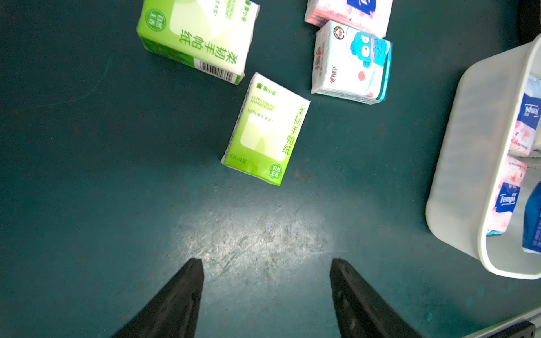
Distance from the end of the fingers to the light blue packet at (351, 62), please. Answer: about 16.8 centimetres
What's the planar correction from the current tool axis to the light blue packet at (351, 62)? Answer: right by 7.2 centimetres and up by 8.8 centimetres
